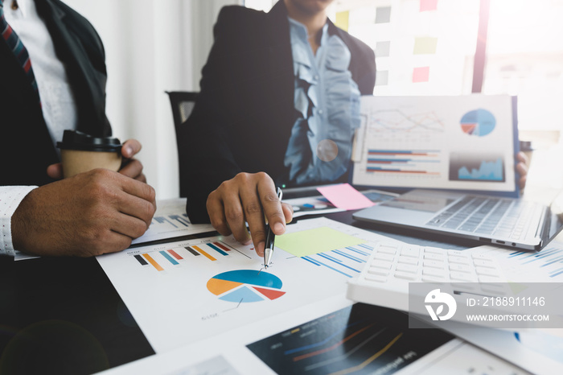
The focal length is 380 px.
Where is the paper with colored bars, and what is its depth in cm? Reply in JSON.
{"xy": [232, 278], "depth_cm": 38.5}
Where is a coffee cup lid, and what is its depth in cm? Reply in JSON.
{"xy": [88, 142], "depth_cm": 52.2}
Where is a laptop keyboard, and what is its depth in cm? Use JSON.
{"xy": [486, 216], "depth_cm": 58.7}
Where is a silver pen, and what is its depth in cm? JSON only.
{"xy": [269, 239], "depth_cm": 43.3}
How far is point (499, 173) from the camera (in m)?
0.77
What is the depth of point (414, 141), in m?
0.83
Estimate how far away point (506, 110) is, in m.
0.80
